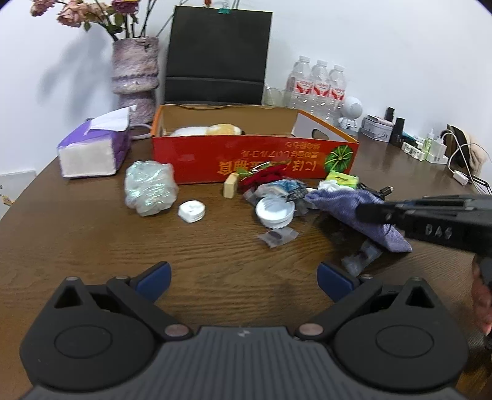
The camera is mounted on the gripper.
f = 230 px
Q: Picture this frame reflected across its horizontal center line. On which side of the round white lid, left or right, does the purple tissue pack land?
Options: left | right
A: left
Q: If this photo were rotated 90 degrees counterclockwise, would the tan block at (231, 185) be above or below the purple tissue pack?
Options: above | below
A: above
